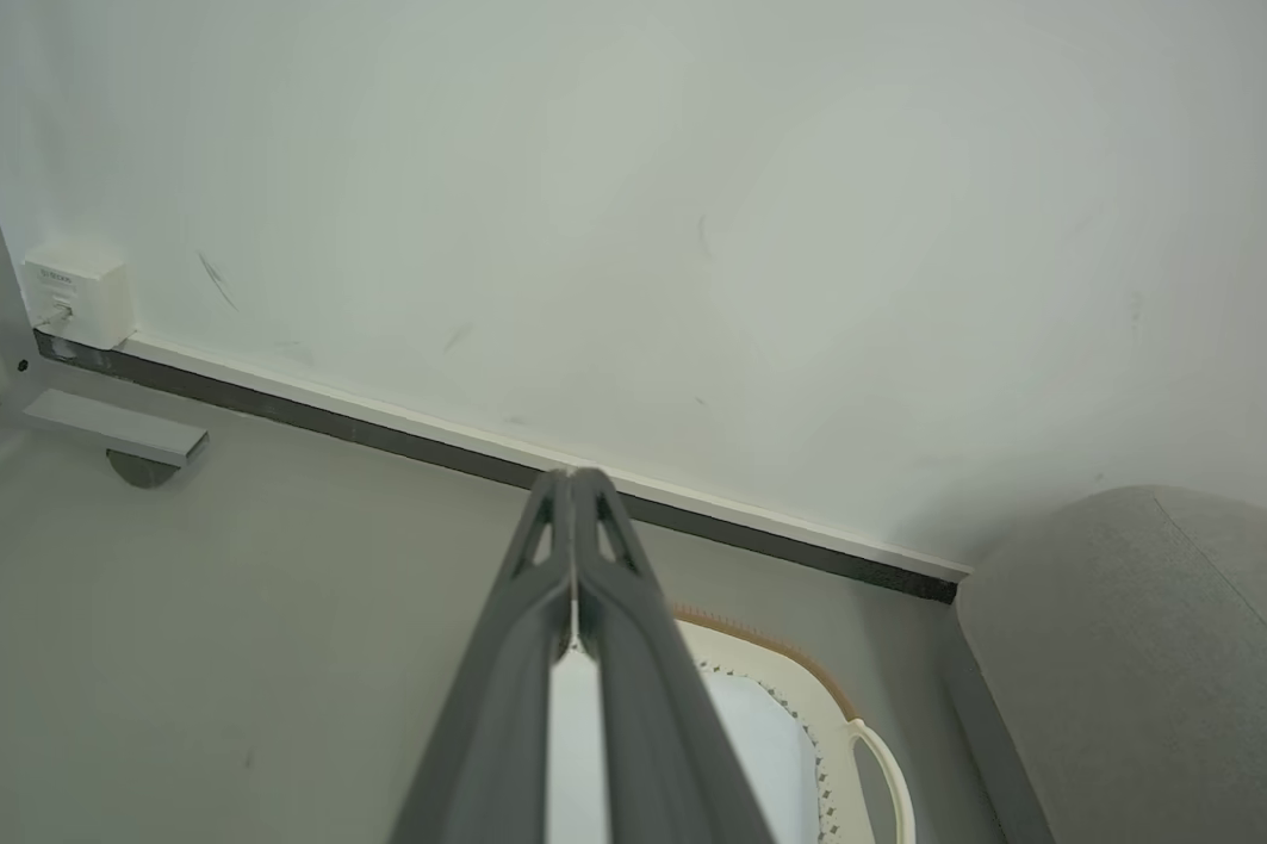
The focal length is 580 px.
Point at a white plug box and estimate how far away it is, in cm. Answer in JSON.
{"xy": [74, 275], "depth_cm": 57.6}
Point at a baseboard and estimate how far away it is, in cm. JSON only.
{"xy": [249, 389], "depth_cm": 68.8}
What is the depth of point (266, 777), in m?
0.441
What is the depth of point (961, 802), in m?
0.581
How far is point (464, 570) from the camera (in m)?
0.636
